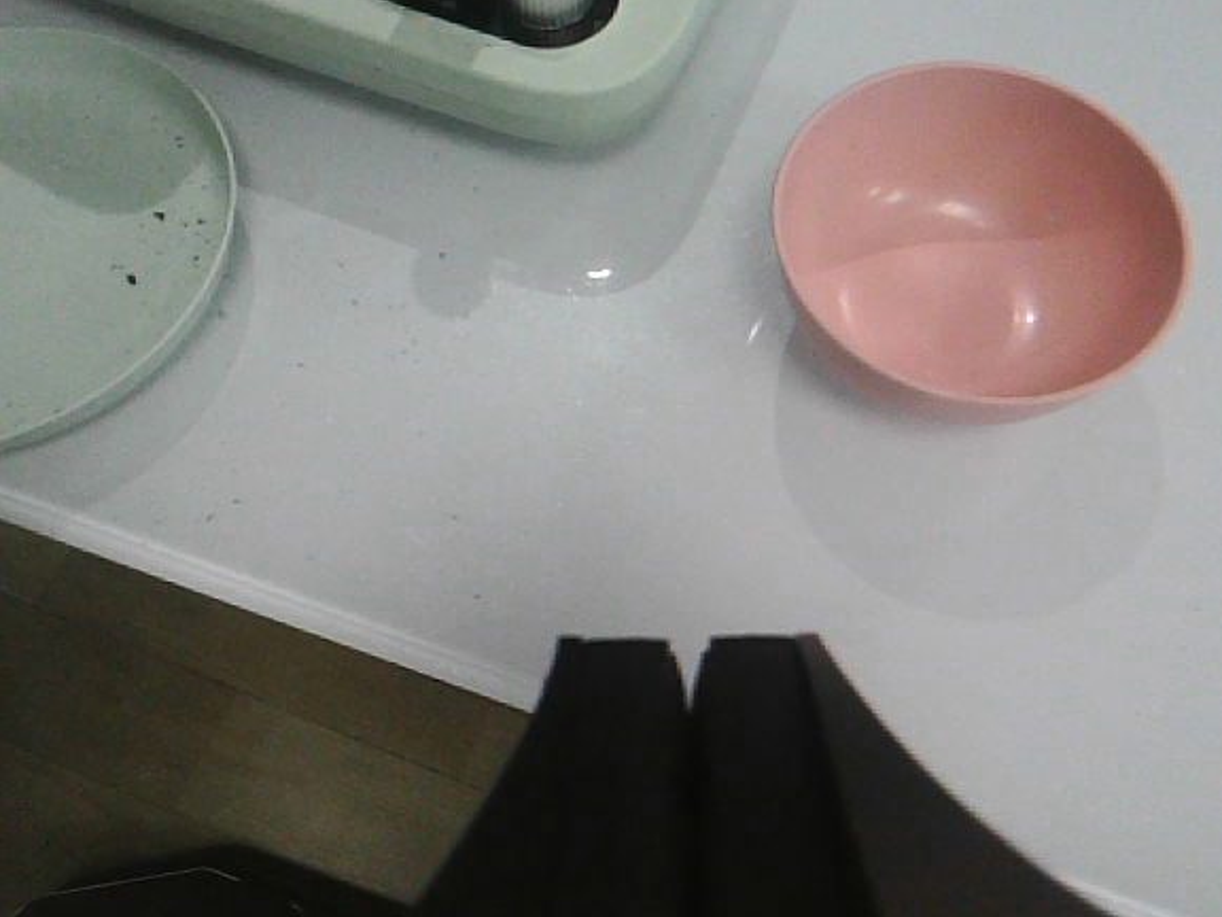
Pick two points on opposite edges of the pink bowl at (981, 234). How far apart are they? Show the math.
Actual size ≈ 13.3 cm
Edge pixels: (788, 151), (1170, 321)
Size in the image = √((1170 - 788)² + (321 - 151)²) = 418 px
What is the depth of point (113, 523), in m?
0.351
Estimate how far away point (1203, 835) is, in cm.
32.1
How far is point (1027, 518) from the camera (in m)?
0.363
